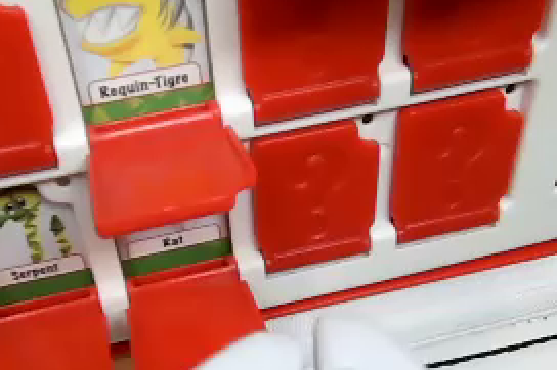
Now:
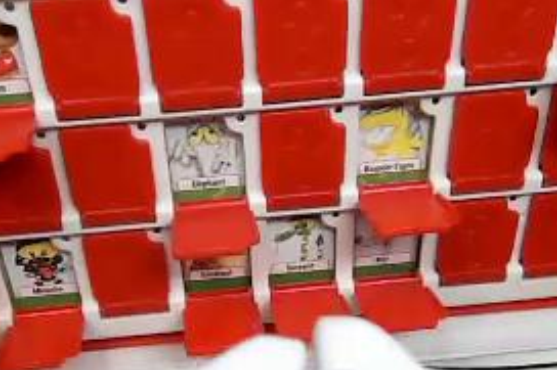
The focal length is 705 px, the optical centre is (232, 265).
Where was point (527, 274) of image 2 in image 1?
[403, 239]
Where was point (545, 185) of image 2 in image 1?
[417, 90]
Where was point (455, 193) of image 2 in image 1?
[262, 122]
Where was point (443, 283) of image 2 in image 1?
[271, 269]
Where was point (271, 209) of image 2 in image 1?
out of view
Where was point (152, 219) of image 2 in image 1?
out of view
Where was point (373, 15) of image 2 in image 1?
out of view
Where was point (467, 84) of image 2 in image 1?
out of view
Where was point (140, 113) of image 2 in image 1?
out of view
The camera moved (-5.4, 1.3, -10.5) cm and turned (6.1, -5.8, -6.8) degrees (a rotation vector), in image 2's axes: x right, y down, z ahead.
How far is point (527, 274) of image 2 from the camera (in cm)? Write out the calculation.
Same point in image 1: (403, 239)
Lens distortion: small
Without the rotation = (403, 239) rotated by (-6.1, 5.8, 6.8) degrees = (479, 340)
Parallax in y = 340 - 274 = 66 px
Pixels from centre = 340 - 265 = 75 px
Depth = (focal length × move down - pixels from centre × move ahead) / parallax = (705 × 1.3 - 75 × (-10.5)) / 66 = (916.5 - (-787.5)) / 66 = 1704 / 66 = 25.8 cm
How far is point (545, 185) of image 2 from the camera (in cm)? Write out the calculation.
Same point in image 1: (417, 90)
Lens distortion: small
Without the rotation = (417, 90) rotated by (-6.1, 5.8, 6.8) degrees = (507, 191)
Parallax in x = 507 - 545 = -38 px
Pixels from centre = 507 - 232 = 275 px
Depth = (focal length × move right - pixels from centre × move ahead) / parallax = (705 × (-5.4) - 275 × (-10.5)) / (-38) = (-3807 - (-2887.5)) / (-38) = -919.5 / (-38) = 24.2 cm
